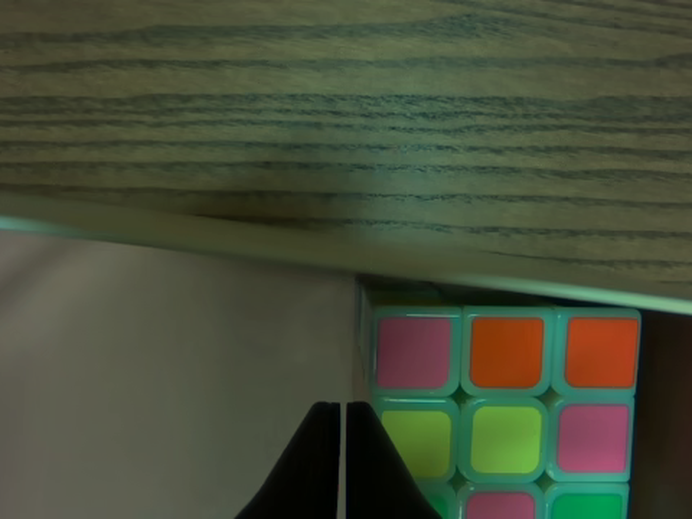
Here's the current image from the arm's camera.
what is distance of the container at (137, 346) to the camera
Close to 6 inches.

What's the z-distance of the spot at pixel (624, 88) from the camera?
6 inches.

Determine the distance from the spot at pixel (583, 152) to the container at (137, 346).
That's roughly 6 inches.

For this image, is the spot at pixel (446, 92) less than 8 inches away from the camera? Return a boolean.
True

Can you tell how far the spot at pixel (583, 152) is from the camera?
I'd estimate 6 inches.

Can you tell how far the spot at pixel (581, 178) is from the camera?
The spot at pixel (581, 178) sits about 6 inches away.

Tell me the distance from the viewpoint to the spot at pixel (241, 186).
I'd say 6 inches.

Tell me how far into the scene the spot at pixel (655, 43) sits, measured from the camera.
The depth is 6 inches.

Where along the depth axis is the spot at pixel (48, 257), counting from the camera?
6 inches, roughly.

